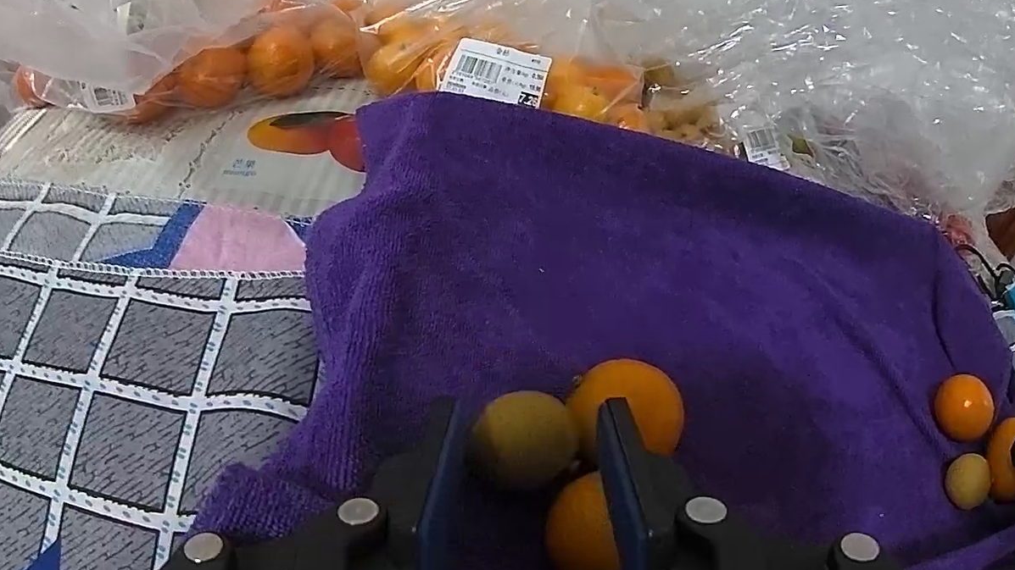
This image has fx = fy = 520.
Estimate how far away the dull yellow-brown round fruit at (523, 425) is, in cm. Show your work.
True size: about 2.5 cm
Edges: (523, 391), (523, 489)
Size in the image = 489 - 391 = 98 px
Distance = focal length * true size / size in the image = 520 * 2.5 / 98 = 13.3 cm
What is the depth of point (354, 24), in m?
0.268
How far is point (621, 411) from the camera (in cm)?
10.8
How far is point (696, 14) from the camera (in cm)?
26.5
